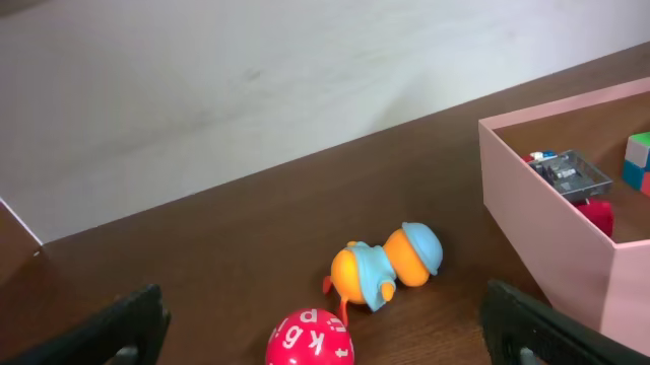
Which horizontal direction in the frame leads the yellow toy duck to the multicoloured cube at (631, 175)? Right
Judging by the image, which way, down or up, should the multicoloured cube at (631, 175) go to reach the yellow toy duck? Down
